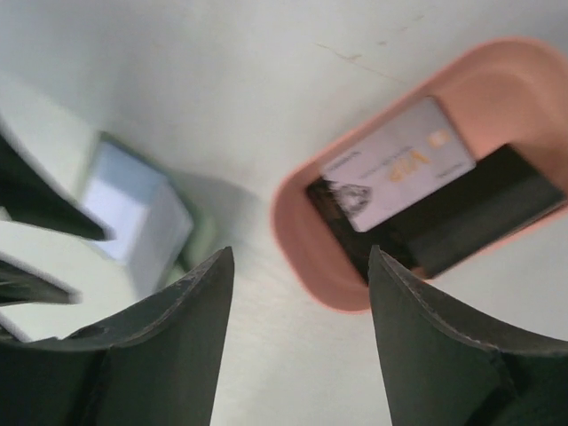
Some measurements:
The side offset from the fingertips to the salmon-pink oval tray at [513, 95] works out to 12.8 cm to the right.
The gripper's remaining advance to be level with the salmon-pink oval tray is 11.8 cm.
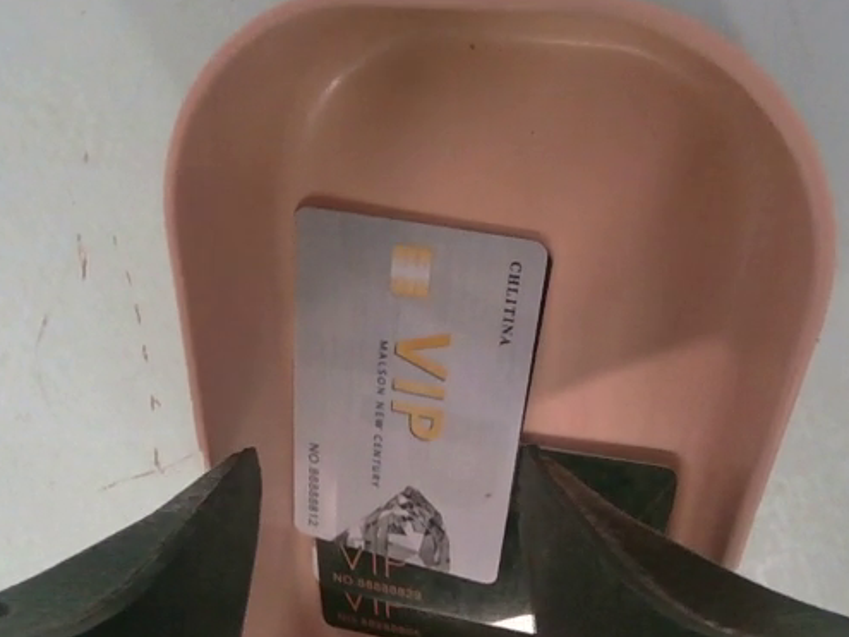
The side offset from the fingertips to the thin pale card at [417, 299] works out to 0.6 cm to the right.
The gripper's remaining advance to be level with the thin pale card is 3.2 cm.
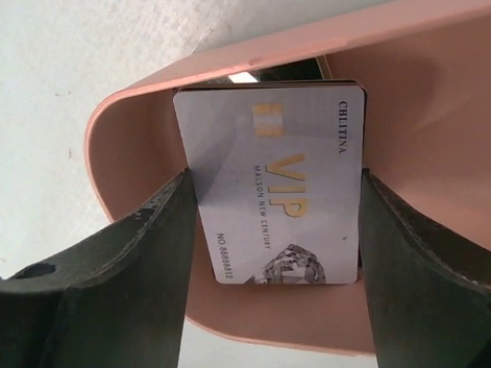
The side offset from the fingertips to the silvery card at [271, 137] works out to 0.2 cm to the left.
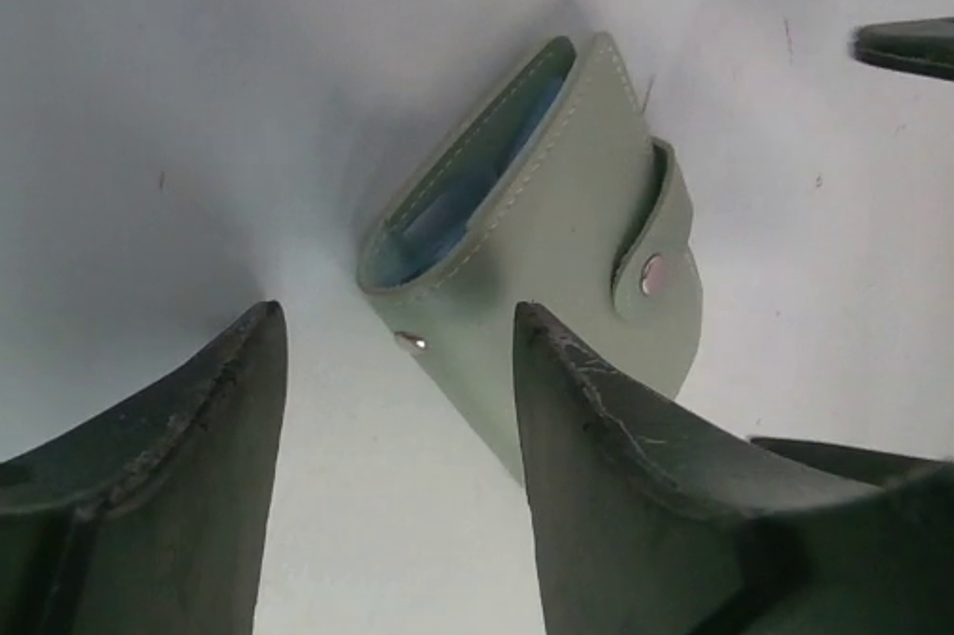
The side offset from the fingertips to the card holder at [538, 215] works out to 2.9 cm to the right.
